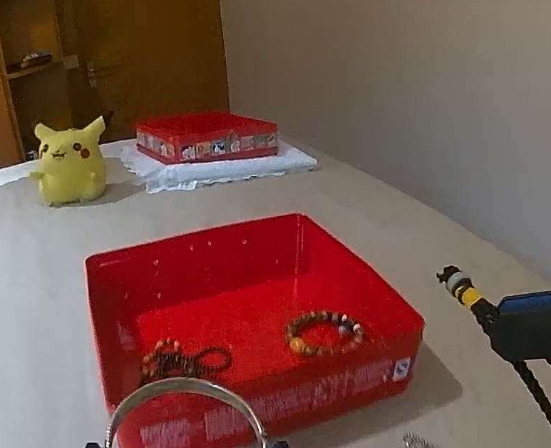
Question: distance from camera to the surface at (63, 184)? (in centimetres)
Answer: 71.9 centimetres.

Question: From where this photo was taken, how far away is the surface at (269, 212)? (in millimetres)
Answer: 689 millimetres.

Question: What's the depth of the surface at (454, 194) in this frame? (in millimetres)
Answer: 1346 millimetres.

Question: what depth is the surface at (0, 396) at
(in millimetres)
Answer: 316 millimetres.

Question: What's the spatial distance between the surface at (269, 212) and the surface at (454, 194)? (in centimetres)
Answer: 88.8 centimetres.

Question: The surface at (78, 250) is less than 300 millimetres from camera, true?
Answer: No.

